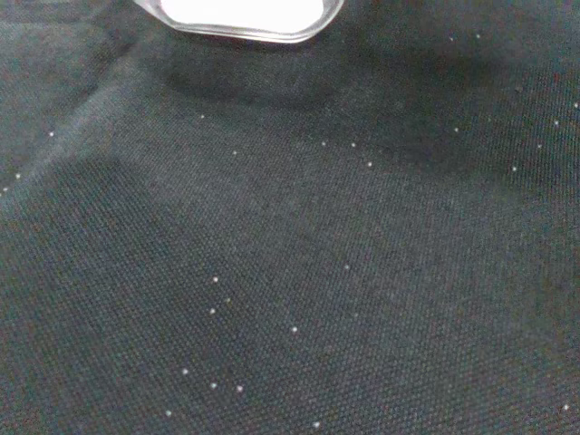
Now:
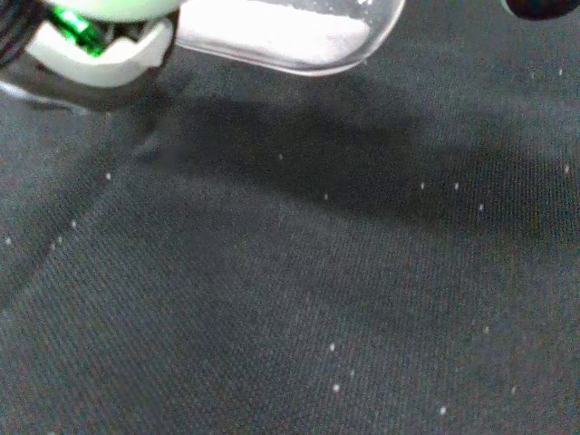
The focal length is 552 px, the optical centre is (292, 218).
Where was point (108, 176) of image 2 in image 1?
[49, 134]
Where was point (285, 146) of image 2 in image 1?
[211, 107]
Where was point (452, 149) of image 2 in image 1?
[360, 111]
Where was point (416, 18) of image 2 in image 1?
out of view
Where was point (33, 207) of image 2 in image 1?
out of view
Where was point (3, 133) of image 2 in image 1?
out of view
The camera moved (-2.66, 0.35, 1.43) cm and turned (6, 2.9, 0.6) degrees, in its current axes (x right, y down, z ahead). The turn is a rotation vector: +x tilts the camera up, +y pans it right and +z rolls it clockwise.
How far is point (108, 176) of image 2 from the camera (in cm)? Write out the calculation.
Same point in image 1: (49, 134)
Lens distortion: small
Without the rotation = (49, 134) rotated by (-6, -2.9, -0.6) degrees = (17, 194)
Shift in x = 17 − 108 = -91 px
Pixels from centre = 17 − 292 = -275 px
Depth = (focal length × move right − pixels from centre × move ahead) / shift = (552 × (-2.66) − (-275) × 1.43) / (-91) = (-1468.32 − (-393.25)) / (-91) = -1075.07 / (-91) = 11.8 cm
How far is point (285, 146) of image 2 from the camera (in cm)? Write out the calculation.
Same point in image 1: (211, 107)
Lens distortion: small
Without the rotation = (211, 107) rotated by (-6, -2.9, -0.6) degrees = (183, 166)
Shift in x = 183 − 285 = -102 px
Pixels from centre = 183 − 292 = -109 px
Depth = (focal length × move right − pixels from centre × move ahead) / shift = (552 × (-2.66) − (-109) × 1.43) / (-102) = (-1468.32 − (-155.87)) / (-102) = -1312.45 / (-102) = 12.9 cm
